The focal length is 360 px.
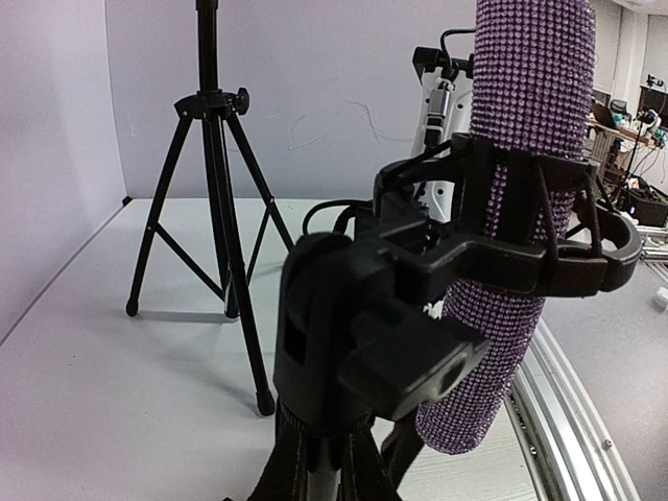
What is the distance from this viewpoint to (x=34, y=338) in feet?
1.301

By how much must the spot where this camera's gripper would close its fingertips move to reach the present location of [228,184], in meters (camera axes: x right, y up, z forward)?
(-0.090, 0.110, 0.231)

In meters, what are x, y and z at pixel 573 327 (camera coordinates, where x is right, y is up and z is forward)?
(0.383, -0.127, 0.445)

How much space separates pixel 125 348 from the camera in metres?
0.411

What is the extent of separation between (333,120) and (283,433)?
2.553 feet

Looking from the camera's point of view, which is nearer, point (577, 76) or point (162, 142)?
point (577, 76)

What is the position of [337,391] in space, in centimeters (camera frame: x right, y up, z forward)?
(0.3, -2.9, 6.6)

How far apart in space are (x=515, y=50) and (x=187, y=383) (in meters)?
0.424

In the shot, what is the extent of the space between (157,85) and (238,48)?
0.213 meters

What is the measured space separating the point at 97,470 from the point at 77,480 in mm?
26

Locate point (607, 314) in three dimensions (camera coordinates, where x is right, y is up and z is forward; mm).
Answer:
(480, -119, 463)

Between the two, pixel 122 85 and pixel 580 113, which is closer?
pixel 580 113

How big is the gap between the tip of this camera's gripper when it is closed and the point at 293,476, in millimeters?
31

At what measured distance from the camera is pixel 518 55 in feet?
0.284

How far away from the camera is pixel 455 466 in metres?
0.290

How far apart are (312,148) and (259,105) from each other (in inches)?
6.31

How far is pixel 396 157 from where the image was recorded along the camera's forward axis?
82.9cm

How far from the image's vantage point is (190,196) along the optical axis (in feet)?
2.850

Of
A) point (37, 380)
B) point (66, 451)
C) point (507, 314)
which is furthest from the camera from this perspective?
point (37, 380)

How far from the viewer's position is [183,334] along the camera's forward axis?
443mm

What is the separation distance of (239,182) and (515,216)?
2.656 ft

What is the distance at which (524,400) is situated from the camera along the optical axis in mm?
345

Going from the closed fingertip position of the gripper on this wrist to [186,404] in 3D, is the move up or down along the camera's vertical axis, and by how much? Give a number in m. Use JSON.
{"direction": "down", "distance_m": 0.125}

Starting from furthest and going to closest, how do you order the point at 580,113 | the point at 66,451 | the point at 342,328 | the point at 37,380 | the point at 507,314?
the point at 37,380 → the point at 66,451 → the point at 507,314 → the point at 580,113 → the point at 342,328

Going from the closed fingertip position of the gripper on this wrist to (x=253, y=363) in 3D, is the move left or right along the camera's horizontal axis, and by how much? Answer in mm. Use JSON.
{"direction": "left", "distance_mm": 71}

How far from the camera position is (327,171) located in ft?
2.774

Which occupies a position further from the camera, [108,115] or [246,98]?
[108,115]
